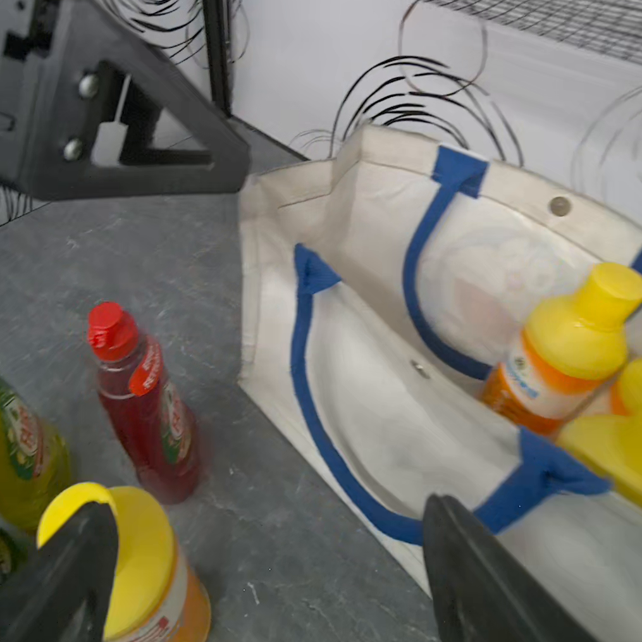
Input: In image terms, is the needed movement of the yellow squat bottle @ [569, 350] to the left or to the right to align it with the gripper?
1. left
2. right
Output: 1
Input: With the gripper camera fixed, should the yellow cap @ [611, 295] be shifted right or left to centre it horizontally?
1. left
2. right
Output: 1
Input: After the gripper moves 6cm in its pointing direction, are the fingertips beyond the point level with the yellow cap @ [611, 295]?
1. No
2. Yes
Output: 1
